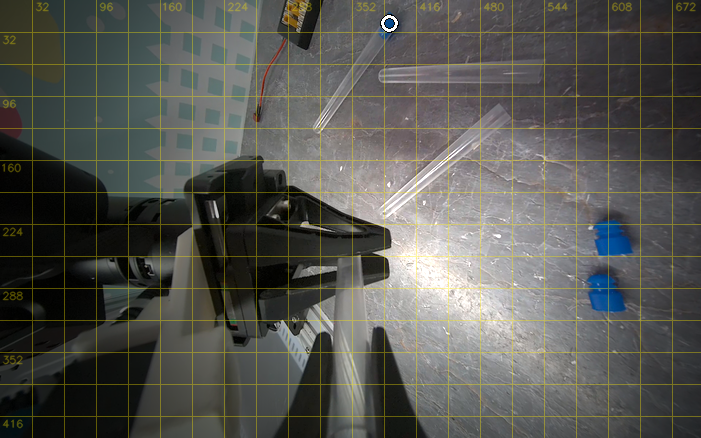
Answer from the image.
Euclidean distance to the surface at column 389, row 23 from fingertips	29.3 centimeters
